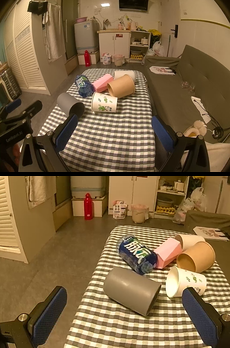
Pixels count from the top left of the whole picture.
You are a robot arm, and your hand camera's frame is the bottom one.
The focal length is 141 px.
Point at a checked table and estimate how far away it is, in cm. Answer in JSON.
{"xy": [129, 338], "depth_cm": 21.5}
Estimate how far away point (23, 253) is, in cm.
102.8
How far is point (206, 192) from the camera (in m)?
1.81
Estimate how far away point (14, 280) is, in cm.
89.5
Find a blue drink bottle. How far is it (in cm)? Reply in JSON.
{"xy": [137, 254], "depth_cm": 33.9}
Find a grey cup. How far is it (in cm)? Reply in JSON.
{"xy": [132, 291], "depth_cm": 24.3}
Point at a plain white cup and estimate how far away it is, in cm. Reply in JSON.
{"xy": [190, 240], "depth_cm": 41.0}
